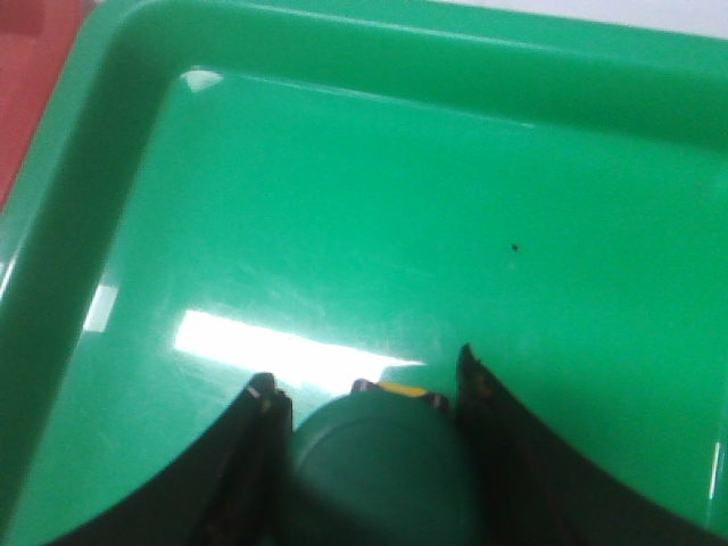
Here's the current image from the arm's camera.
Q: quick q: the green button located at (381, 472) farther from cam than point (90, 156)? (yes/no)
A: no
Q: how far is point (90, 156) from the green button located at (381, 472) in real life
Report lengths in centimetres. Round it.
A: approx. 16 centimetres
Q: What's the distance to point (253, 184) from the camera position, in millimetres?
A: approx. 212 millimetres
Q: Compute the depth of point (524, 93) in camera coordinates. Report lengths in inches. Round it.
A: approx. 8 inches
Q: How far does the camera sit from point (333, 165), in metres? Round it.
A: approx. 0.21 metres
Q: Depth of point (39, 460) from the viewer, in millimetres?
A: approx. 196 millimetres
